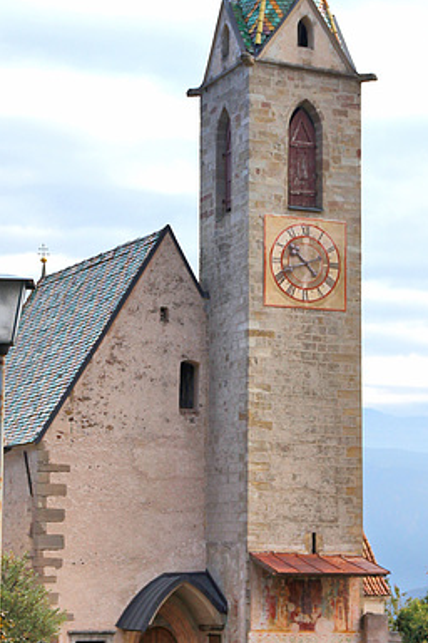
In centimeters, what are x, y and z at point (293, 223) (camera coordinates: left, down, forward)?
(-214, -263, 3828)

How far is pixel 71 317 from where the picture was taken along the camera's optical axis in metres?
42.1

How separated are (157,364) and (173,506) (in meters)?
3.87

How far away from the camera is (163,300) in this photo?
39.2 metres

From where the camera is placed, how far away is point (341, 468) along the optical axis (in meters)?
38.2

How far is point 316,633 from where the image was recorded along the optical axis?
121ft

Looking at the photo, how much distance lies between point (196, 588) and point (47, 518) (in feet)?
14.2

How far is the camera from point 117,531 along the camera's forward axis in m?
37.9

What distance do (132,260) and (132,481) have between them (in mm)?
6418

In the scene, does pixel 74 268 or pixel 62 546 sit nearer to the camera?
pixel 62 546

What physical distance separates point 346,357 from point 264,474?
165 inches

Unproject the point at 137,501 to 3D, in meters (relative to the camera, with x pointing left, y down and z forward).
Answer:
(2.04, 4.82, 38.18)

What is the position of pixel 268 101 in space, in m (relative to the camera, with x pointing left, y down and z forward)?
(-1.47, -5.94, 38.43)

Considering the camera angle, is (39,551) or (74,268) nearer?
(39,551)

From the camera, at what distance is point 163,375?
38912 millimetres

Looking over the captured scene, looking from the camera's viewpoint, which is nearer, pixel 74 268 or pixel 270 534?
pixel 270 534

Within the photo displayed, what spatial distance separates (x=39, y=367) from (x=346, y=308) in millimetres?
9195

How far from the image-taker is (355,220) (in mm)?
39442

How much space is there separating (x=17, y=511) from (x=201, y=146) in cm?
1162

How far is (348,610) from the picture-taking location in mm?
37431

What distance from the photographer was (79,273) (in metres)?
44.2
